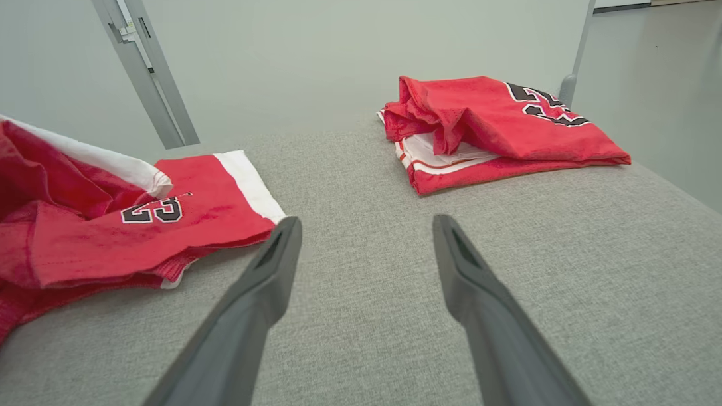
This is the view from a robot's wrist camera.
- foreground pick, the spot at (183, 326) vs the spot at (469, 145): spot at (183, 326)
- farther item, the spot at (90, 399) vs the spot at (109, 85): spot at (109, 85)
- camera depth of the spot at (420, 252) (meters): 0.23
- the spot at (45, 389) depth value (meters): 0.17
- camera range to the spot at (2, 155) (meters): 0.18
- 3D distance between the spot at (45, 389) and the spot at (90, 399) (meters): 0.03
